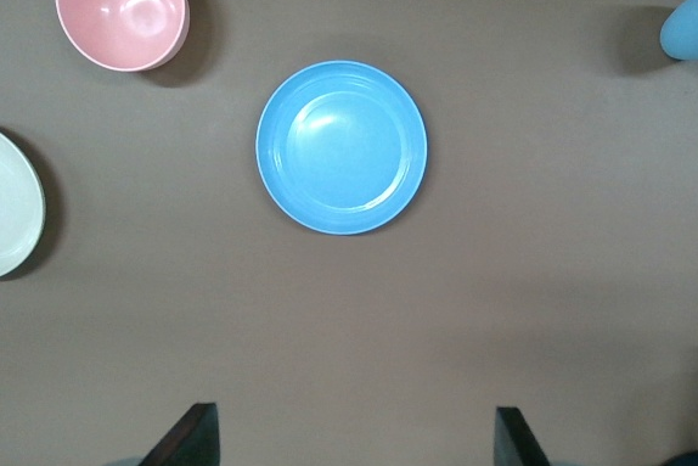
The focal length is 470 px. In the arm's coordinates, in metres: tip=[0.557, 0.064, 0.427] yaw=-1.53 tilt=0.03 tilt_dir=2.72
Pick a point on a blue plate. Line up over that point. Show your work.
Blue plate: at (342, 138)
Spot straight below the gripper: (384, 246)
Gap right in the image ~ -0.049 m
Gap up in the image ~ 0.131 m
Image right, in the arm's axes = (cos(yaw), sin(yaw)) = (cos(-1.53), sin(-1.53)) = (0.041, -0.999)
Image up, in the arm's axes = (-sin(yaw), cos(yaw)) = (0.999, 0.041)
Move = gap right * image right + gap up * image up = -0.049 * (0.041, -0.999) + 0.131 * (0.999, 0.041) = (0.129, 0.054) m
New position = tip + move = (0.557, 0.064) + (0.129, 0.054) = (0.686, 0.118) m
Distance to move = sqrt(0.129**2 + 0.054**2) = 0.140 m
Already lined up (within 0.02 m)? 0.140 >= 0.02, so no
